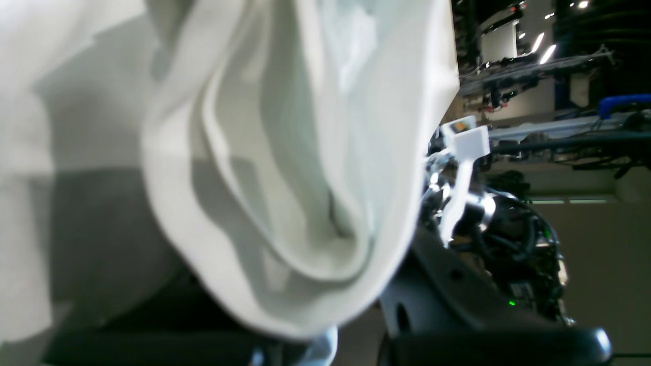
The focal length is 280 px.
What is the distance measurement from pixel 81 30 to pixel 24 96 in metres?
0.03

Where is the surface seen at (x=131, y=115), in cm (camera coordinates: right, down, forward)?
(-8.1, -2.9, 11.2)

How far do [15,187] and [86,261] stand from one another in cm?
3.2

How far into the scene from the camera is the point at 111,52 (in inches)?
4.17

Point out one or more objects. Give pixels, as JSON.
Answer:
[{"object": "cloth", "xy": [285, 168]}]

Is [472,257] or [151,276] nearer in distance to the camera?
[151,276]

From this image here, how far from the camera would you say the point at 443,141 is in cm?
28.0

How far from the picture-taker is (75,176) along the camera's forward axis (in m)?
0.10

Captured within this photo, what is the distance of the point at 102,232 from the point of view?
10.3 cm

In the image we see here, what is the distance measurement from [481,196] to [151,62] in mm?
306

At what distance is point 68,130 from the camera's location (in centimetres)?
9.6

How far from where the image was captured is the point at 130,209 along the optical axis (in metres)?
0.11

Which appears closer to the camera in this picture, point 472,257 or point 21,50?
point 21,50

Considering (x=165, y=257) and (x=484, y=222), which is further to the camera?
(x=484, y=222)

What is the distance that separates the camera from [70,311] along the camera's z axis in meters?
0.10

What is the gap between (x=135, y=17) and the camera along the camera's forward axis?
0.11m

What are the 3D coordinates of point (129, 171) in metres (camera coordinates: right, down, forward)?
(-0.081, -0.006, 0.111)
